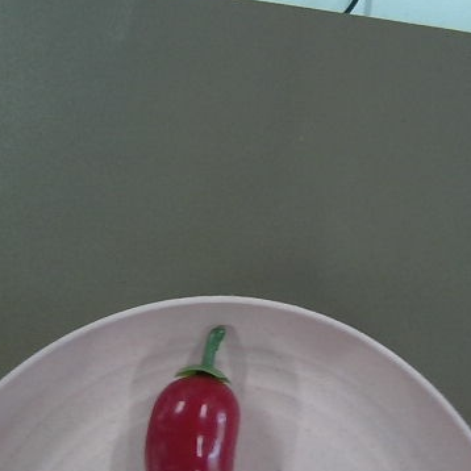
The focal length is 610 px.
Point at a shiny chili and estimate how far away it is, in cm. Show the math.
Position in the image: (194, 422)
Edges: (146, 435), (235, 447)
Size in pixels = sqrt((235 - 146)**2 + (447 - 435)**2) = 90 px
True size ~ 3.2 cm
Depth = focal length * true size / size in pixels = 610 * 3.2 / 90 = 21.7 cm
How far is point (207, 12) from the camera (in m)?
0.30
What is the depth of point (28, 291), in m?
0.26
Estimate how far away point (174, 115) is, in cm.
28.6
